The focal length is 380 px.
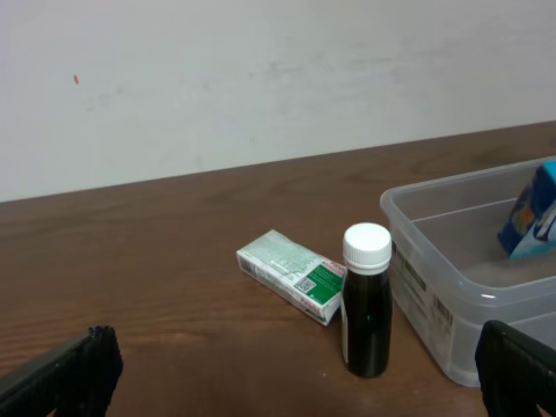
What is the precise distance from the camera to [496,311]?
0.208 metres

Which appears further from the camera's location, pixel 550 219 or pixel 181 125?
pixel 181 125

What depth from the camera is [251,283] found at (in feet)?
1.223

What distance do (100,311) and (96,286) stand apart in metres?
0.041

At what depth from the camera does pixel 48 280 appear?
1.368 feet

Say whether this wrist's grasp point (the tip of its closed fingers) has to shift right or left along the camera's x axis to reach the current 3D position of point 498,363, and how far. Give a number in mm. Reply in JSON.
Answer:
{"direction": "right", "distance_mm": 48}

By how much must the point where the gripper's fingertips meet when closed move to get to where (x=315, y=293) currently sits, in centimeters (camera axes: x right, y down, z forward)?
(2.9, 3.7, 21.7)

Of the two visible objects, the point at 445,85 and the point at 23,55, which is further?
the point at 445,85

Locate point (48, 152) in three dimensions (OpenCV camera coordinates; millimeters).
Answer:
(-350, -85, 579)

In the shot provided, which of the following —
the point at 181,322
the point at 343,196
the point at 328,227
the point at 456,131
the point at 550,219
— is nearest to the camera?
the point at 550,219

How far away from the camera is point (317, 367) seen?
0.924ft

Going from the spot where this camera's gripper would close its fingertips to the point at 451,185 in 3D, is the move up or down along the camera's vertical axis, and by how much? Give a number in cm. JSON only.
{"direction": "up", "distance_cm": 5.3}

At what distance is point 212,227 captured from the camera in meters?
0.474

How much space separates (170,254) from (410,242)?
0.281m

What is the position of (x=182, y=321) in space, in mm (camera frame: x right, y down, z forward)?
(-86, 102, 340)

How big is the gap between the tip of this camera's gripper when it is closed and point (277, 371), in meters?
0.208

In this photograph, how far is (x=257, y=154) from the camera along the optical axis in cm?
61.8

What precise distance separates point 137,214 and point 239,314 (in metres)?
0.259

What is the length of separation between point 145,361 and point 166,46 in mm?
415

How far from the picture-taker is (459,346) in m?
0.236

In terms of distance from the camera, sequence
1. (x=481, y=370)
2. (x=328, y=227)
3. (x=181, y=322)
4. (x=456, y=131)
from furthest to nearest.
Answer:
(x=456, y=131), (x=328, y=227), (x=181, y=322), (x=481, y=370)

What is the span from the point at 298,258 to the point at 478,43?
47.3 centimetres

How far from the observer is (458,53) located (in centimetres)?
57.2

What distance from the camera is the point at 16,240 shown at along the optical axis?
502mm

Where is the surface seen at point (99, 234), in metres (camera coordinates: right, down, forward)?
(-0.230, 0.034, 0.489)

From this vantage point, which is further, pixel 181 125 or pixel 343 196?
pixel 181 125

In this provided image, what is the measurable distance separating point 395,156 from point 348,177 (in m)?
0.101
